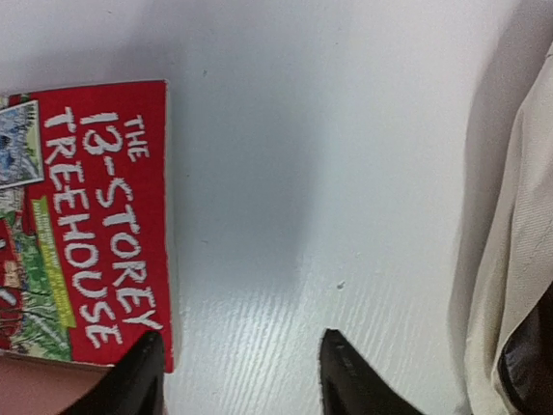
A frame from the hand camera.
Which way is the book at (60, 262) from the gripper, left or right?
left
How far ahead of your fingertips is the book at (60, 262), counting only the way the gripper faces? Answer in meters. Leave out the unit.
0.039
